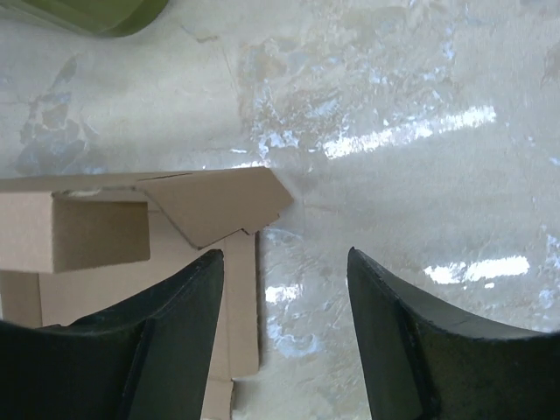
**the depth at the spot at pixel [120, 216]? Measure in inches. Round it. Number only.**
6

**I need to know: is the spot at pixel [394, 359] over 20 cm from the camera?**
no

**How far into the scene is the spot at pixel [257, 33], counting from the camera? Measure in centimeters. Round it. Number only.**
24

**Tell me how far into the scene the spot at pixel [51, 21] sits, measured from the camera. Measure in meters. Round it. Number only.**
0.23

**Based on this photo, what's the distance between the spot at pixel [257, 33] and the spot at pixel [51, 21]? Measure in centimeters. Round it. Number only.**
14

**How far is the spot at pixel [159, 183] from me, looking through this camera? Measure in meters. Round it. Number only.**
0.13

